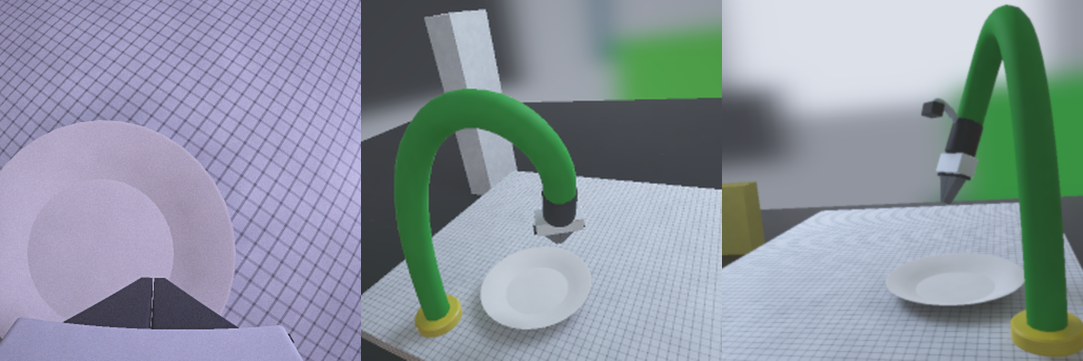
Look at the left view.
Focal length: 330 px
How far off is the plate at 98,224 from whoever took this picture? 27.9 cm
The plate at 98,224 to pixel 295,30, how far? 30.4 cm
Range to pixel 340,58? 33.6 cm
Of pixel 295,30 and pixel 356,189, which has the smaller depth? Pixel 356,189
